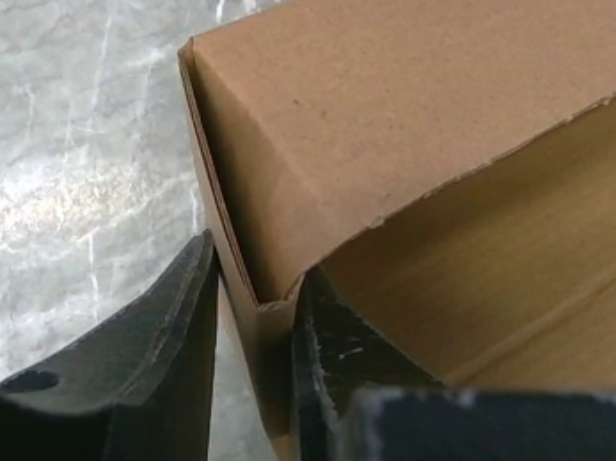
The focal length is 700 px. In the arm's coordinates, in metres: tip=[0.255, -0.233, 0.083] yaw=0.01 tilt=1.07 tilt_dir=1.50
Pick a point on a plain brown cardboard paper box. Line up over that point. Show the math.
Plain brown cardboard paper box: pixel (517, 139)
Spot straight below the gripper: (255, 257)
Error right in the image ≈ 0.039 m
Error up in the image ≈ 0.018 m
Image right, in the arm's axes = (cos(yaw), sin(yaw)) = (cos(0.01), sin(0.01)) = (1.000, 0.010)
Image up, in the arm's axes = (-sin(yaw), cos(yaw)) = (-0.010, 1.000)
Move = error right × image right + error up × image up = 0.039 × (1.000, 0.010) + 0.018 × (-0.010, 1.000) = (0.039, 0.018) m
New position = tip + move = (0.255, -0.233) + (0.039, 0.018) = (0.294, -0.215) m
Length of the move = √(0.039² + 0.018²) = 0.043 m
Already lined up (within 0.02 m)? 0.043 ≥ 0.02, so no
